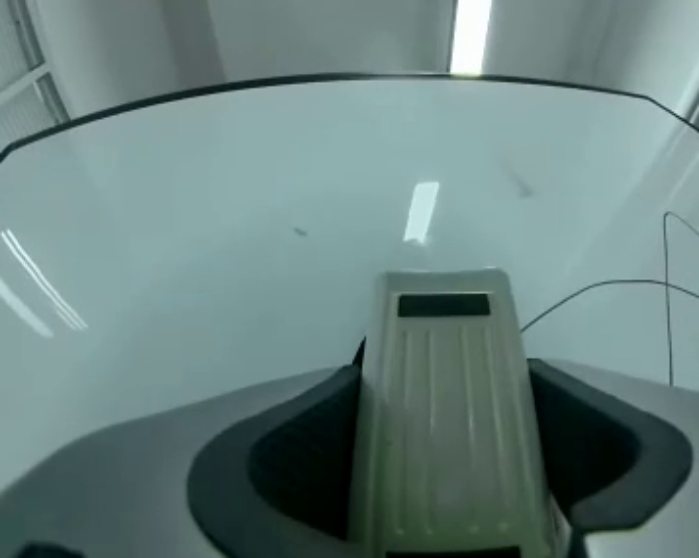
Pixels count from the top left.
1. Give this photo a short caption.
Gripper holding a ribbed, cream-coloured object
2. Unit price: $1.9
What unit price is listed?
$1.9
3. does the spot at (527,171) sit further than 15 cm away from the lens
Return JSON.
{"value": true}
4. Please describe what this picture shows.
A gripper with dark jaws holds a cream-coloured, ribbed oblong object above a glossy white surface with a dark edge, with a thin dark wire off to the right.
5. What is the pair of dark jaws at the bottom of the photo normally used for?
They are used for gripping and holding objects.
